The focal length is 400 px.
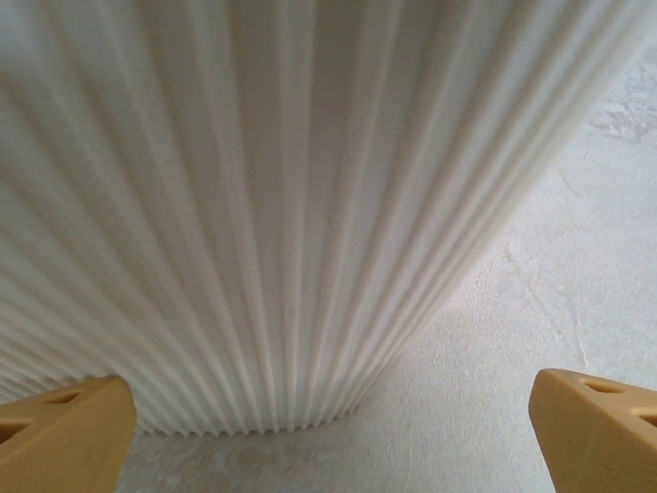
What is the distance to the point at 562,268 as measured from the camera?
19.9 cm

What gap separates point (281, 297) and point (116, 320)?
0.104 feet

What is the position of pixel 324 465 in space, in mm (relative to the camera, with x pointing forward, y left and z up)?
(138, 0, -77)

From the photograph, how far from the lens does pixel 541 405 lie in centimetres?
8.9

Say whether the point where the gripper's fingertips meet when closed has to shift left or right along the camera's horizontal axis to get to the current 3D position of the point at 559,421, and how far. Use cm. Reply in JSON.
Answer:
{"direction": "right", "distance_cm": 4.8}

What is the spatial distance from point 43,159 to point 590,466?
10.1 cm

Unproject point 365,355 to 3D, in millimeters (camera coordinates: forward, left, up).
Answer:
(108, -11, -30)

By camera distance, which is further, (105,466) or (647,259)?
(647,259)

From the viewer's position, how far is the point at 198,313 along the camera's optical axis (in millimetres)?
76

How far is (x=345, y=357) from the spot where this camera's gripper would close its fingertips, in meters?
0.012

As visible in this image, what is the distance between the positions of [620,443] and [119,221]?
0.086 metres

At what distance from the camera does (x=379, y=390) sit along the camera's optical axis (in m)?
0.156

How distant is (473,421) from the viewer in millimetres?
150

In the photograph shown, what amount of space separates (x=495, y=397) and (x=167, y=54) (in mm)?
163

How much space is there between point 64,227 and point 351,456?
0.124m

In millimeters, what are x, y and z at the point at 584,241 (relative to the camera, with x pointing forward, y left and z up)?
(210, -138, 1)

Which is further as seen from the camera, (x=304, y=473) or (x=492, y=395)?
(x=492, y=395)

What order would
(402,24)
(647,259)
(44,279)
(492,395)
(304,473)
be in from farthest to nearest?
1. (647,259)
2. (492,395)
3. (304,473)
4. (44,279)
5. (402,24)

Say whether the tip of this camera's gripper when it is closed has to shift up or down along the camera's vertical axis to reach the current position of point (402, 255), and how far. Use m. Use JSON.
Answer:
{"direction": "up", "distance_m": 0.032}

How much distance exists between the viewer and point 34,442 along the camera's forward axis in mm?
65

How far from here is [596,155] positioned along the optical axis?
25.8 centimetres

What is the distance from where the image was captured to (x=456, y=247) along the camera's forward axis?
0.255 ft

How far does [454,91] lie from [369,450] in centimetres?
13.1

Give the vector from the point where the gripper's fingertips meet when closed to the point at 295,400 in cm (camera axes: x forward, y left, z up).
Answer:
(2.6, 1.0, -1.3)

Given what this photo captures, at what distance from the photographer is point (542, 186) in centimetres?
23.6

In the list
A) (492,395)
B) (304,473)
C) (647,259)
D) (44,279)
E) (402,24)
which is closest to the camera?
(402,24)

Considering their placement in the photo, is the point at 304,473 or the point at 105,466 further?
the point at 304,473
